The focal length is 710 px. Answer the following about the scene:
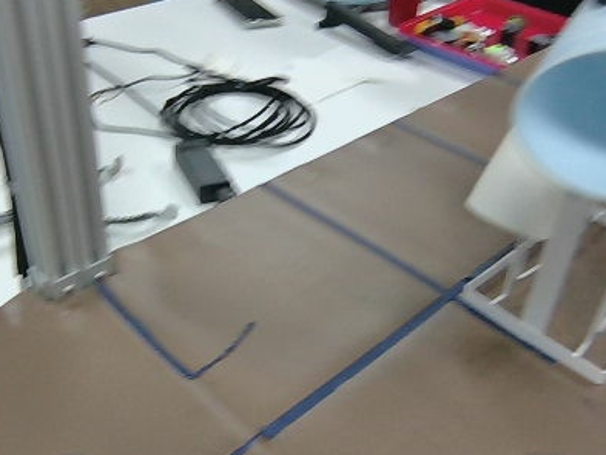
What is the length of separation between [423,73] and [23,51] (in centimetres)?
76.5

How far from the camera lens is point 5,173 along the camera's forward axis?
51.7 centimetres

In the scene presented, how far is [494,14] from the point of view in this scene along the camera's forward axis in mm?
1268

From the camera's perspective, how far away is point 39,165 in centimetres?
51.1

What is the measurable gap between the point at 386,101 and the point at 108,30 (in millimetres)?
465

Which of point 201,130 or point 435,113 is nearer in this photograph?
point 435,113

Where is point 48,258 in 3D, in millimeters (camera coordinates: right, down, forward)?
(-205, 25, 564)

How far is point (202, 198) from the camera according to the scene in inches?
31.85

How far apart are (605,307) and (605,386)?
8.6 centimetres

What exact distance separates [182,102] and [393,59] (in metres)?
0.368

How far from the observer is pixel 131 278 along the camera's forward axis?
1.948 feet

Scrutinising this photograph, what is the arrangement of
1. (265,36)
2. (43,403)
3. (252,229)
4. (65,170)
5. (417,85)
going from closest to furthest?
(43,403) → (65,170) → (252,229) → (417,85) → (265,36)

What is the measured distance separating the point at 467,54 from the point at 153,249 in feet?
2.346

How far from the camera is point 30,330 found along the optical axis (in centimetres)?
53.7

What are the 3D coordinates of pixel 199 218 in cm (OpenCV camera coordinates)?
(-9.7, -0.9, 66.6)

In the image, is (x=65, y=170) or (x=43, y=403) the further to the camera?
(x=65, y=170)

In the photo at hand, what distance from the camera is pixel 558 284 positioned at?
0.554 m

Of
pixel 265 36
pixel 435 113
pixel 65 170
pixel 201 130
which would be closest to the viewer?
pixel 65 170

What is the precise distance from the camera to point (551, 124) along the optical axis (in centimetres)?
42.9

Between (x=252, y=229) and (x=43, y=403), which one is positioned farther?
(x=252, y=229)

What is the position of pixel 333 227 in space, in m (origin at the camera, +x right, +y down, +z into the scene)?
(0.029, 0.000, 0.677)

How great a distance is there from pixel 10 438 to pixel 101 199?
0.619 feet

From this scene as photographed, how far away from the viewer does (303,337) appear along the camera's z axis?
1.861 feet
